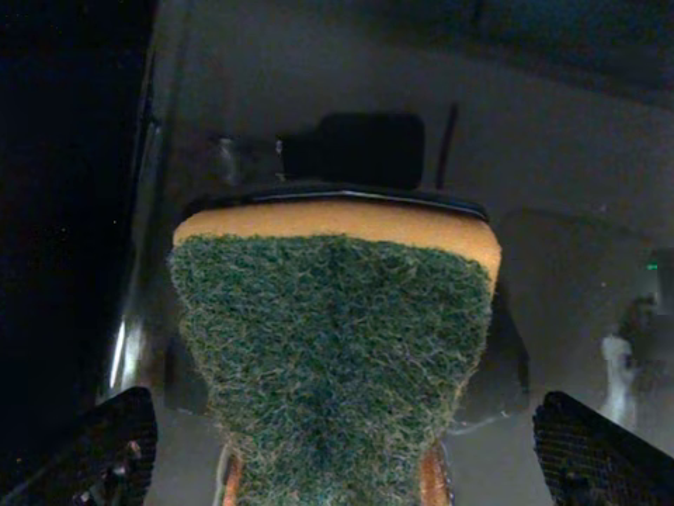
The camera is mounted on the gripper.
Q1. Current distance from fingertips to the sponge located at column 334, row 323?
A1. Around 2.7 centimeters to the sponge located at column 334, row 323.

